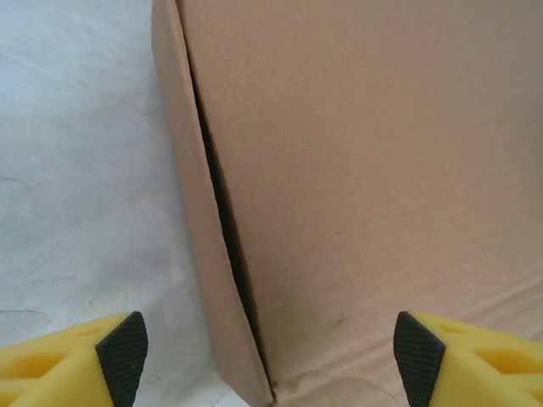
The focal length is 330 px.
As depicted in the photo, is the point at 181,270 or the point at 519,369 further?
the point at 181,270

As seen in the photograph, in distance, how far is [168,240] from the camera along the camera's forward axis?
15.4 cm

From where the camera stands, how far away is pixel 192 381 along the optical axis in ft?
0.480

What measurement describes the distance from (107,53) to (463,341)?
7.17 inches

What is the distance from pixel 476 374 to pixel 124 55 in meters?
0.183

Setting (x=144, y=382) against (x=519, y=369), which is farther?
(x=144, y=382)

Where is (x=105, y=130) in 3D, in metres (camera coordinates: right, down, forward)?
(-0.075, -0.035, 0.154)

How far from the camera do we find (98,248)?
0.471 feet

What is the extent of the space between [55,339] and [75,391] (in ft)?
0.052

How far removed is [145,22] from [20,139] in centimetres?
8.4

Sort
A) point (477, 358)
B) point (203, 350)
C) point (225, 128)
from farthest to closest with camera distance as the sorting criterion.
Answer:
point (203, 350)
point (225, 128)
point (477, 358)

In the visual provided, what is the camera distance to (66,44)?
0.155 meters

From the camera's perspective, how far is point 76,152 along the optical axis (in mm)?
148

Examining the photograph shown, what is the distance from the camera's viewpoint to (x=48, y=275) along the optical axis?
0.444 feet

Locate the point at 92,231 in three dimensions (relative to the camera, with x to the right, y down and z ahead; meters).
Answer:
(-0.076, 0.012, 0.144)

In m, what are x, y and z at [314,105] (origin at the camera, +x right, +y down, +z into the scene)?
(0.021, -0.044, 0.149)

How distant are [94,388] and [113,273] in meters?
0.081

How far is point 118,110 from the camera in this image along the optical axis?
0.158 m

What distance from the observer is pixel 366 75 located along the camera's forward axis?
6.60 inches

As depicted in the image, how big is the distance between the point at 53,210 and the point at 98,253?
0.085ft

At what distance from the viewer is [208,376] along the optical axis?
14.9 cm

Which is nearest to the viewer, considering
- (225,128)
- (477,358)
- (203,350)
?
(477,358)

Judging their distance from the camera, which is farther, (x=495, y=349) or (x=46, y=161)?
(x=46, y=161)
